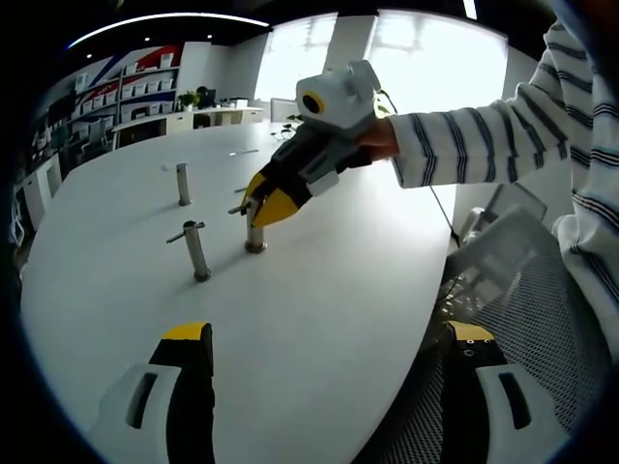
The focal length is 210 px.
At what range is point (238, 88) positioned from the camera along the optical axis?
3.522 meters

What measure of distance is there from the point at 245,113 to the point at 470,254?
10.870ft

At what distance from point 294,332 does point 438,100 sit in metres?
2.581

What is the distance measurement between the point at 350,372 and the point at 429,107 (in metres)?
2.569

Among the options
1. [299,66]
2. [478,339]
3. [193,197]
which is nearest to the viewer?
[478,339]

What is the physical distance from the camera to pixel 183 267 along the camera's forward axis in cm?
18.4

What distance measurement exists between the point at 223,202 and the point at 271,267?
16.0 centimetres

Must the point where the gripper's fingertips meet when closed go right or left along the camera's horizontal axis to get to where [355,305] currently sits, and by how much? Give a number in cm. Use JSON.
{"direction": "right", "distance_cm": 2.9}

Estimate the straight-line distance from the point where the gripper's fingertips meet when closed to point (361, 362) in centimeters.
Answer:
6.7

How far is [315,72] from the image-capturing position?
96.62 inches

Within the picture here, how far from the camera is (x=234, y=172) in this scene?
404mm

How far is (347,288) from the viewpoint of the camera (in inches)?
8.51

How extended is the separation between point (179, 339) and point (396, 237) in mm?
317

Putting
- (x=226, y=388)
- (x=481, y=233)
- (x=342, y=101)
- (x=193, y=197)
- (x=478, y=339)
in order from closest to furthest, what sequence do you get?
(x=478, y=339)
(x=226, y=388)
(x=342, y=101)
(x=481, y=233)
(x=193, y=197)

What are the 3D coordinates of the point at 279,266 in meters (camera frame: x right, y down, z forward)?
(-0.049, 0.034, 0.221)

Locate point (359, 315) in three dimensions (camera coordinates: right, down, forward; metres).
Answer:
(0.036, 0.080, 0.190)

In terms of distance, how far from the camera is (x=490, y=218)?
39.40 inches

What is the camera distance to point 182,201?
26.8 centimetres

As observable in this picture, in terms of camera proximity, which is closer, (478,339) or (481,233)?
(478,339)

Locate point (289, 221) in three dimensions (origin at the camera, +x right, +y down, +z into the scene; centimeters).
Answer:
(-4.9, -2.0, 29.4)

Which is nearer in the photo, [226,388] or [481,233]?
[226,388]

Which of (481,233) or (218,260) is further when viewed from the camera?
(481,233)

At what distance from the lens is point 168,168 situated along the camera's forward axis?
1.234 feet

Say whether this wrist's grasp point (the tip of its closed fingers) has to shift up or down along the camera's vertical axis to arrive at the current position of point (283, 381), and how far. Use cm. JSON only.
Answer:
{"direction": "down", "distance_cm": 5.3}

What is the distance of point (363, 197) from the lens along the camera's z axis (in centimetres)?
42.1

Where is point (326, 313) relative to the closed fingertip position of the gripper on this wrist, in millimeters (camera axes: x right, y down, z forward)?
(-1, 16, 69)

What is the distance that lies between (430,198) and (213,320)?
60.2cm
